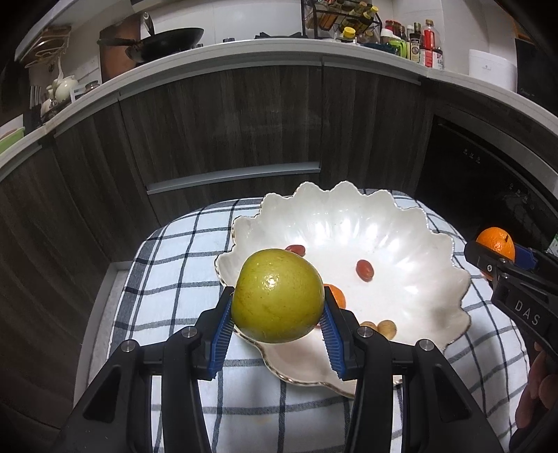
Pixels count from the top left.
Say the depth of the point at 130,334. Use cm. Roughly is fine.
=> 20cm
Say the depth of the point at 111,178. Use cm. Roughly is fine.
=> 56cm
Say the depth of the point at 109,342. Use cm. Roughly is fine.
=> 18cm
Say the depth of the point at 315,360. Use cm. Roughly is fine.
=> 18cm
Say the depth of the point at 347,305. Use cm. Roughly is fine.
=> 23cm
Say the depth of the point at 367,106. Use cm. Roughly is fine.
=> 52cm
